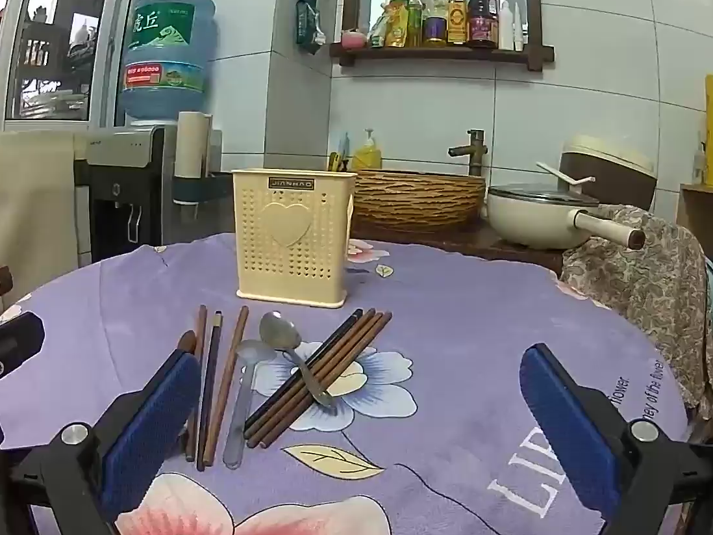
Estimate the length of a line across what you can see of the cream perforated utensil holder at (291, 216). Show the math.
True size ~ 13.3 cm
Edges: (235, 233), (347, 240)
Apparent size = sqrt((347 - 235)**2 + (240 - 233)**2) = 112 px
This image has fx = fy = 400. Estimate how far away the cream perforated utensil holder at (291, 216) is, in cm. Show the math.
Distance = focal length * true size / apparent size = 400 * 13.3 / 112 = 47.5 cm
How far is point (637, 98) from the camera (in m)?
1.040
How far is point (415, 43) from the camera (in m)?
1.205
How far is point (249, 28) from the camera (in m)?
1.039
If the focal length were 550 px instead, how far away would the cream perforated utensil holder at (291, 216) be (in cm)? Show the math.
Distance = focal length * true size / apparent size = 550 * 13.3 / 112 = 65.3 cm
